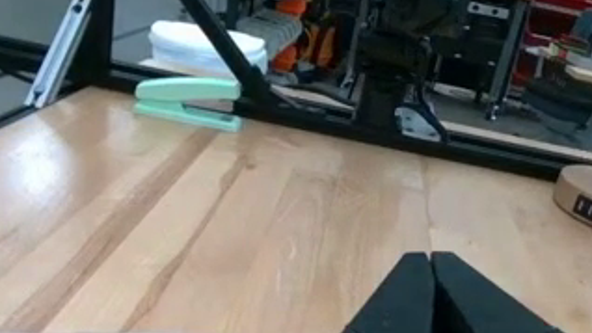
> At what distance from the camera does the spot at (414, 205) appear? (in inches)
around 23.2 in
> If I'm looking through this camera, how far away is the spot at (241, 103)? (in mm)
around 745 mm
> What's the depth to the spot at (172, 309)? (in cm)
around 37.9 cm
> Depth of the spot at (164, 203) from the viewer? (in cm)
around 51.3 cm
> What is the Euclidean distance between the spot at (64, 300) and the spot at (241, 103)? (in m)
around 0.409 m
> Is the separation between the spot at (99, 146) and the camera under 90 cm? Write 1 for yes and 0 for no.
1
